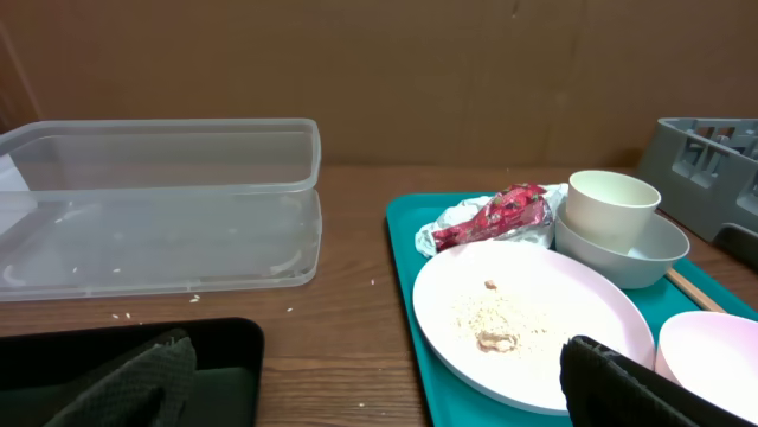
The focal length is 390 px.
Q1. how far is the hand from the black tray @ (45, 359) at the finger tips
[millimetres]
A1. 280 mm

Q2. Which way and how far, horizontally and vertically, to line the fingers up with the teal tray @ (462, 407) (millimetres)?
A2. right by 57 mm / down by 162 mm

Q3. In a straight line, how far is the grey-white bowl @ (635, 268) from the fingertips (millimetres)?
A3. 347 mm

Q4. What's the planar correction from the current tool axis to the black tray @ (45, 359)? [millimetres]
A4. left by 222 mm / down by 126 mm

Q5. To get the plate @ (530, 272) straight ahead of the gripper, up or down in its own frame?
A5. down

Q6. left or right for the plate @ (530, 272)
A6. right

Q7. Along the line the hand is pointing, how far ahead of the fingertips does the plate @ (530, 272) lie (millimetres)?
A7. 241 mm

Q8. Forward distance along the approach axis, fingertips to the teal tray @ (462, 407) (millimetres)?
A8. 107 mm

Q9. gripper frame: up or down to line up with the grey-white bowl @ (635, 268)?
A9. down

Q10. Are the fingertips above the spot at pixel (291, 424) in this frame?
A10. yes

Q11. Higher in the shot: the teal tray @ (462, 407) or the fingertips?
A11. the fingertips

